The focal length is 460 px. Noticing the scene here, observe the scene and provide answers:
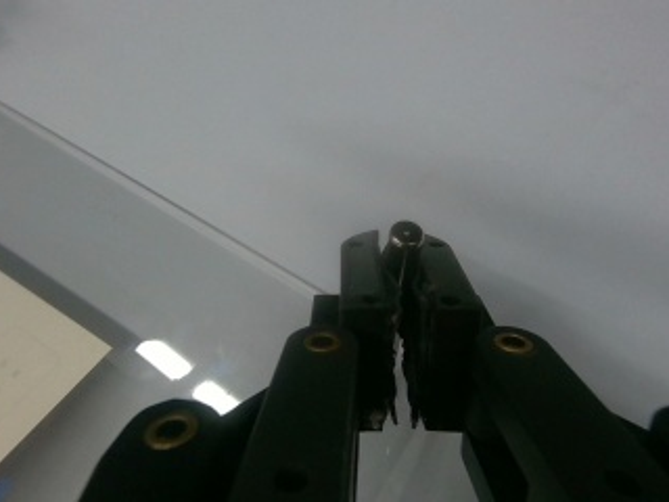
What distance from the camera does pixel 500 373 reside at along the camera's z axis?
2.58 inches

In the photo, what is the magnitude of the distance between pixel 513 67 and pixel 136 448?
18.6 cm

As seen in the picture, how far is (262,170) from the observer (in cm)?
18.1

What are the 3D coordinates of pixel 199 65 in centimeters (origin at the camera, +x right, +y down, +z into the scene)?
(-6.4, -8.9, 21.8)

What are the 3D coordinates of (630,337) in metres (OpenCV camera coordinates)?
(0.085, 0.025, 0.128)

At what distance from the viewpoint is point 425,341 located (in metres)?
0.081

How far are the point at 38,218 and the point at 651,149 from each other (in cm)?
23.7

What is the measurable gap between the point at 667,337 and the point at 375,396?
97mm

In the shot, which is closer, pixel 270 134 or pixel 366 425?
pixel 366 425

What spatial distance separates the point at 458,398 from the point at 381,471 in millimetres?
56

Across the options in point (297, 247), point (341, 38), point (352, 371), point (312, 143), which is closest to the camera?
point (352, 371)

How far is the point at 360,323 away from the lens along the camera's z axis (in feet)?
0.265

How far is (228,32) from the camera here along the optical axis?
22.6 centimetres

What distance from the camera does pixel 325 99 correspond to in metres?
0.193

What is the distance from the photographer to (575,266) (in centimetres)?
14.0

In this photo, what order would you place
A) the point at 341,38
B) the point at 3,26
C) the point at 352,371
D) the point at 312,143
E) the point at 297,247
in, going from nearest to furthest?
the point at 352,371
the point at 297,247
the point at 312,143
the point at 341,38
the point at 3,26

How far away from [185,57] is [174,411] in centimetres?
20.5

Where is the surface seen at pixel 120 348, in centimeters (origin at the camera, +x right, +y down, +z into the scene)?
(-7.3, 3.3, 15.7)

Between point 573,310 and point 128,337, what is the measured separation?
14.6cm

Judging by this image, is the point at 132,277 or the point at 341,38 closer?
the point at 132,277

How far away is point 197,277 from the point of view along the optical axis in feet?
0.539

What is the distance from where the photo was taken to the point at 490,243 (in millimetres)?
149

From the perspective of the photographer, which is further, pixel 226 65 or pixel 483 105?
pixel 226 65
